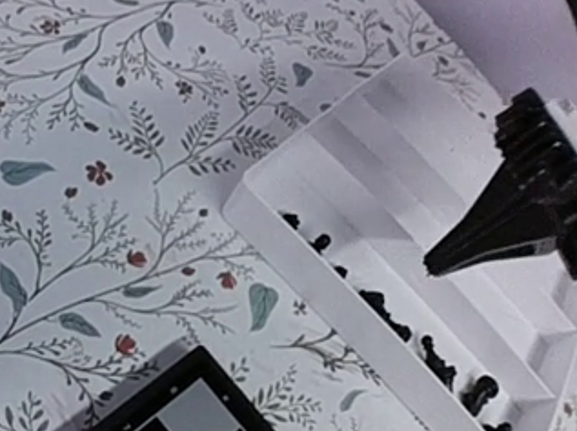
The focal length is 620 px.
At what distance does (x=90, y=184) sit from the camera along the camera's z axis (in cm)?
35.1

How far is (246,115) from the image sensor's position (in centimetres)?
44.9

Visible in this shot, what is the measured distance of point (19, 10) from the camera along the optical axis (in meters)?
0.40

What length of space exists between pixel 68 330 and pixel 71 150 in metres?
0.12

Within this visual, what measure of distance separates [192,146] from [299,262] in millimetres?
108

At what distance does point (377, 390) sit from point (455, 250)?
0.10 meters

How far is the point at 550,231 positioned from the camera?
304mm

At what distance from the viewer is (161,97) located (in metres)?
0.42

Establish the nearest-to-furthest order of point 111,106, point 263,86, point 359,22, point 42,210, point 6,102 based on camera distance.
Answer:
point 42,210, point 6,102, point 111,106, point 263,86, point 359,22

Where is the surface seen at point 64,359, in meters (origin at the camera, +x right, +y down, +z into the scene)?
(-0.110, 0.071, 0.287)

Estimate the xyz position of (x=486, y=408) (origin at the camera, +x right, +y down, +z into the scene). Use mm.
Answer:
(142, 130, 407)

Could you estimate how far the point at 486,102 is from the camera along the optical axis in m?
0.66

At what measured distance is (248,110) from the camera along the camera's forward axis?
45.3 centimetres

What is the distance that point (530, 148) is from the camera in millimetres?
240

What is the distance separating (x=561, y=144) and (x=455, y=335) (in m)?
0.22

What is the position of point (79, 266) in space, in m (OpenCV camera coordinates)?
(-0.112, 0.027, 0.320)

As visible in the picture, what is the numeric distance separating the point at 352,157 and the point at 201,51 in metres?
0.14

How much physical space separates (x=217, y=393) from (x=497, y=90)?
580 mm

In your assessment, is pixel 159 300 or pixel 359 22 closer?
pixel 159 300

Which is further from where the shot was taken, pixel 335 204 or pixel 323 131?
pixel 323 131

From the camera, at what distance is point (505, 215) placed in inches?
12.50

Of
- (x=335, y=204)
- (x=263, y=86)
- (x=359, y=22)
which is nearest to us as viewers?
(x=335, y=204)

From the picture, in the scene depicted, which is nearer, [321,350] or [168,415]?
[168,415]
